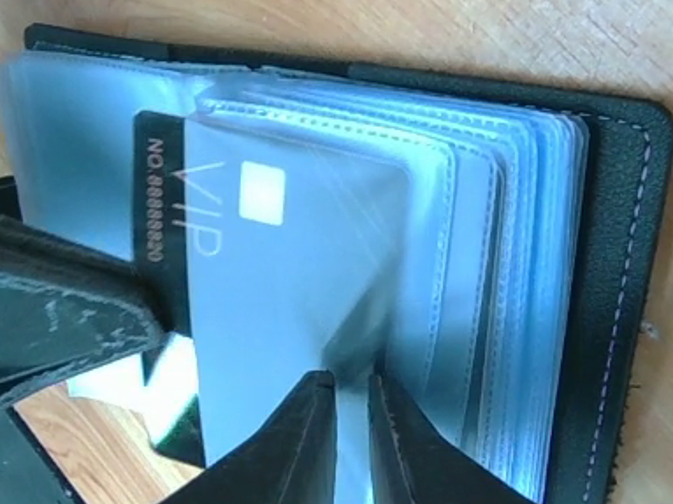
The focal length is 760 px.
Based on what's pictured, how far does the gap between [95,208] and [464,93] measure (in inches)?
3.58

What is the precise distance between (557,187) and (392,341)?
41mm

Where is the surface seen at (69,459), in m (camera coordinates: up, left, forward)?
(-0.074, 0.095, 0.267)

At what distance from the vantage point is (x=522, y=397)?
129mm

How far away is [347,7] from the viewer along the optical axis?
14.2cm

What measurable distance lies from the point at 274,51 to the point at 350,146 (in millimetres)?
38

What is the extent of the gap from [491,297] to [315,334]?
3.6cm

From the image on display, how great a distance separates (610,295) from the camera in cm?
12.1

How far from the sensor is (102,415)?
24.4 cm

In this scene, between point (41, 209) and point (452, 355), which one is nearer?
point (452, 355)

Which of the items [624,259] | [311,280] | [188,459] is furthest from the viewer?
[188,459]

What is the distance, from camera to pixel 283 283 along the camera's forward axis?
14.3cm

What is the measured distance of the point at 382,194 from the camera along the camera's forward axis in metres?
0.129

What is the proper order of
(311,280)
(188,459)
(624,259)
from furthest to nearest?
(188,459) > (311,280) > (624,259)

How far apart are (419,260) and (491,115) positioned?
2.7 centimetres

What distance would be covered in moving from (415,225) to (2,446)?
233 mm

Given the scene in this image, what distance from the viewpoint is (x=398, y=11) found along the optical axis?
136 millimetres

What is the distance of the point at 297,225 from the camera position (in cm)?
13.8

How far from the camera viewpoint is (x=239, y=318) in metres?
0.150

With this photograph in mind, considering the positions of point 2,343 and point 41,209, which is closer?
point 2,343

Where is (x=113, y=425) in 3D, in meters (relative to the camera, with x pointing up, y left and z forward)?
(-0.056, 0.071, 0.242)

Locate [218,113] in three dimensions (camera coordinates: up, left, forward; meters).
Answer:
(0.025, 0.021, 0.141)
